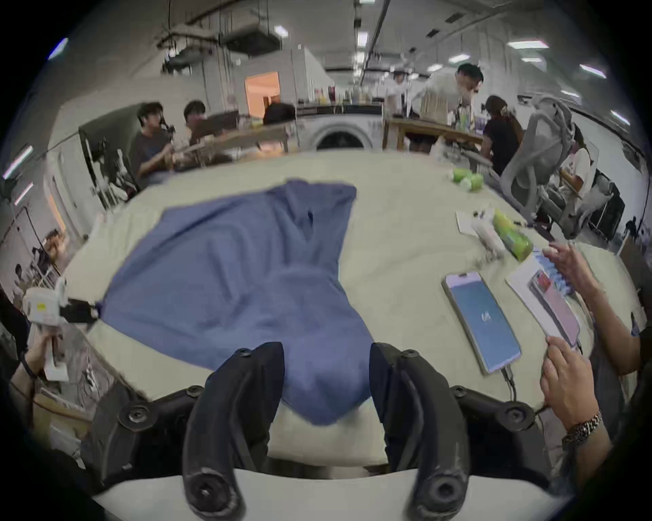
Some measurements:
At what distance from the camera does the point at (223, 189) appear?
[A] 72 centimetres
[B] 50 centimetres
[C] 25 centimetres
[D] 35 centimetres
[B]
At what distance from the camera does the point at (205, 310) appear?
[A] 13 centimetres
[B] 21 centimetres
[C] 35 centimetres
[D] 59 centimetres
[B]
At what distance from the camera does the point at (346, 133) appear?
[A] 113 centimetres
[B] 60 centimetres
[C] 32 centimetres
[A]
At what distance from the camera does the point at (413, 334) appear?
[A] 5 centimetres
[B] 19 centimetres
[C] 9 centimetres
[B]
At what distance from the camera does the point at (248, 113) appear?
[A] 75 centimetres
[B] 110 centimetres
[B]
